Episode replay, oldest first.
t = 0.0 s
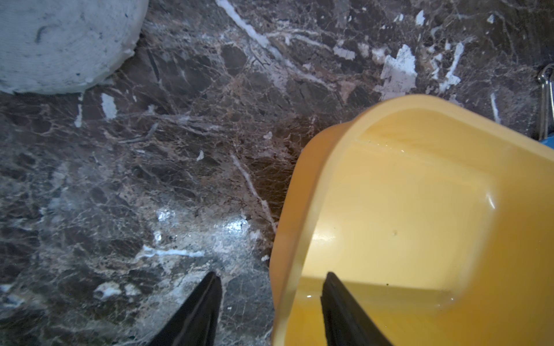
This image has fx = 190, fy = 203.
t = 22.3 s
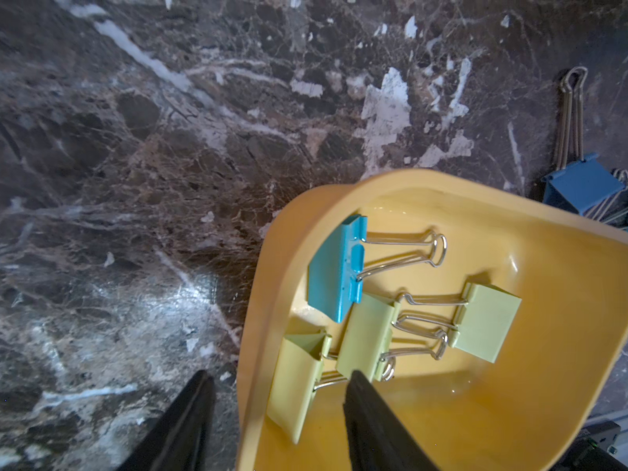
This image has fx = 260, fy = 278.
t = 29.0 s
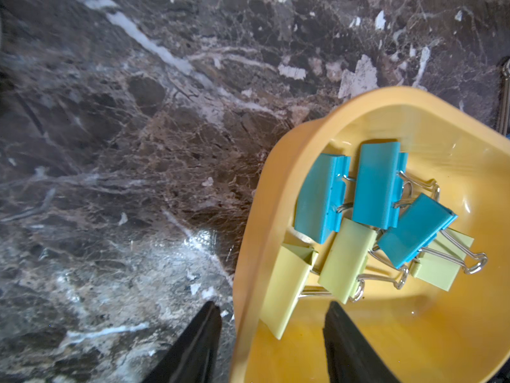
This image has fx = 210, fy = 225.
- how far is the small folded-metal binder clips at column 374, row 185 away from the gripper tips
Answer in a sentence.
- The small folded-metal binder clips at column 374, row 185 lie roughly 9.2 centimeters from the fingertips.
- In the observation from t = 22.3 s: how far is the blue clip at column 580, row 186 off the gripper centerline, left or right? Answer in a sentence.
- To line the gripper up with the blue clip at column 580, row 186, it needs to move 22.7 centimeters right.
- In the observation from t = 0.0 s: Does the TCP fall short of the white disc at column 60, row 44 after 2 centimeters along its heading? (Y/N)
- Y.
